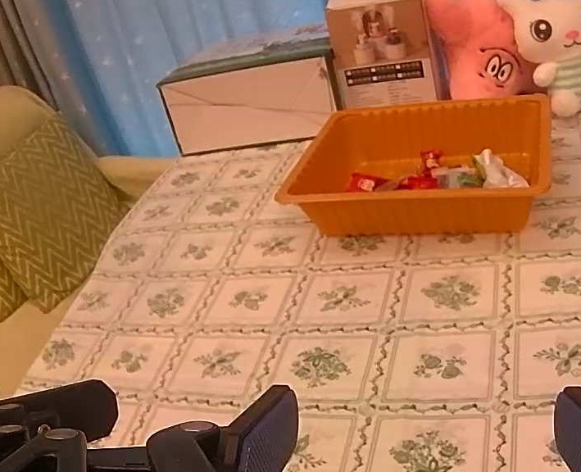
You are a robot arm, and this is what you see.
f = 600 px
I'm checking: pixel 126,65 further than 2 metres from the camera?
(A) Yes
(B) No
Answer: B
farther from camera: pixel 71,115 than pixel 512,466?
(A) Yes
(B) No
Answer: A
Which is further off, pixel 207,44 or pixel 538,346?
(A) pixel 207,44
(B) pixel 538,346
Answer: A
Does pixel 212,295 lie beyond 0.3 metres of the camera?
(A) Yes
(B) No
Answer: A
